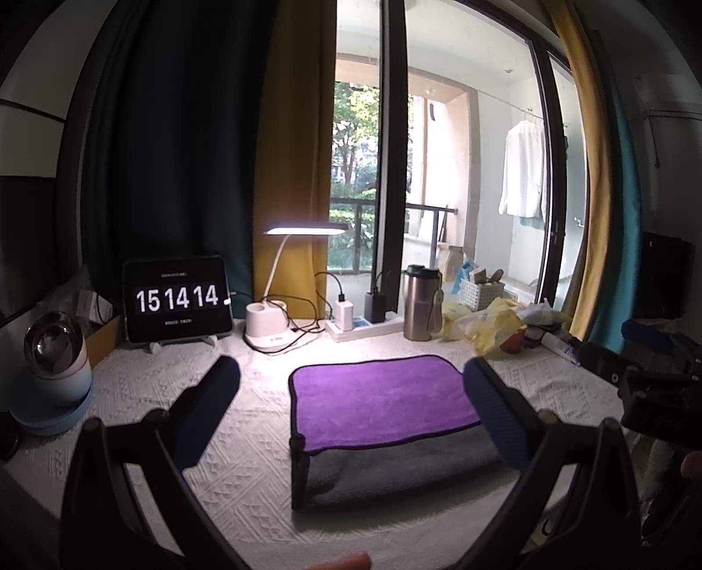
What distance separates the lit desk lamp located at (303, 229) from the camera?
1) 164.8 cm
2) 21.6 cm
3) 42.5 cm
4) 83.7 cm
3)

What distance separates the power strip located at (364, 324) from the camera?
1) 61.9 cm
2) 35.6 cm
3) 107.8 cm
1)

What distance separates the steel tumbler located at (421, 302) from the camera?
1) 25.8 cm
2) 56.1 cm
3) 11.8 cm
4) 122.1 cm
2)

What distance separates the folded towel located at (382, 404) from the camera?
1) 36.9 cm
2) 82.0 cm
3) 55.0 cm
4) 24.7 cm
1)

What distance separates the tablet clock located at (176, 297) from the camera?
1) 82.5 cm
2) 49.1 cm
2)

